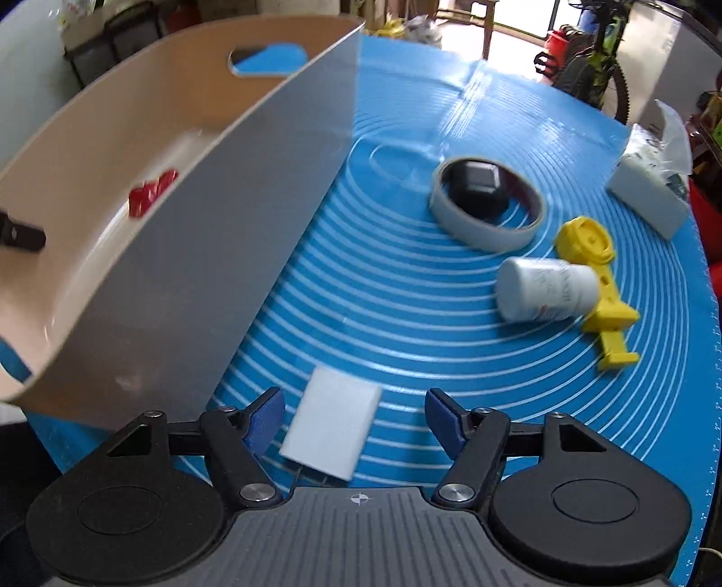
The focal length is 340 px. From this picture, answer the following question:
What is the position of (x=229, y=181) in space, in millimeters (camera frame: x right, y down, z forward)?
(-48, -49, 109)

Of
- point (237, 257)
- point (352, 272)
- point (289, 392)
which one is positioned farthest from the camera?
point (352, 272)

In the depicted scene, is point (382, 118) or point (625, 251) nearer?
point (625, 251)

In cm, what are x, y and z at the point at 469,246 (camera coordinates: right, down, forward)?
(7.4, -4.8, 21.8)

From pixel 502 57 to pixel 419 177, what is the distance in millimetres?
2086

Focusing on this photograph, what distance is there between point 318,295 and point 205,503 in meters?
0.157

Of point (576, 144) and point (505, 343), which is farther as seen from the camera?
point (576, 144)

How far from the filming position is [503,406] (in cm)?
16.9

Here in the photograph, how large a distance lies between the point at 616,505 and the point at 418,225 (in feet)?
0.685

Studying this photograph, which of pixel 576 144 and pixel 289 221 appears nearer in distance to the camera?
pixel 289 221

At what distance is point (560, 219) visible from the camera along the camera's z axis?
233mm

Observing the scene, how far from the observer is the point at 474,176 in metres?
0.221

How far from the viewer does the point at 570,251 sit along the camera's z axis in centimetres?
19.9

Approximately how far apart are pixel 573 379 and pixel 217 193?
210 millimetres

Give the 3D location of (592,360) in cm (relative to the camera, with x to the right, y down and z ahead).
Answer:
(15.0, 2.8, 17.9)

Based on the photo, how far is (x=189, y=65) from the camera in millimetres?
218

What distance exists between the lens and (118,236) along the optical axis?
219 millimetres

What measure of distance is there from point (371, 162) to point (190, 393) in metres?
0.221

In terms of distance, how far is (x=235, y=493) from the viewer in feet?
0.186

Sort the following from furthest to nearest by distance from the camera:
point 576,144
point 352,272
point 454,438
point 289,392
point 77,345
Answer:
point 576,144
point 352,272
point 289,392
point 454,438
point 77,345

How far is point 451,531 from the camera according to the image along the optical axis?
47mm

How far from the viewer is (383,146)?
26.8 centimetres

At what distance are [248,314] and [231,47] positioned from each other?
0.801 ft
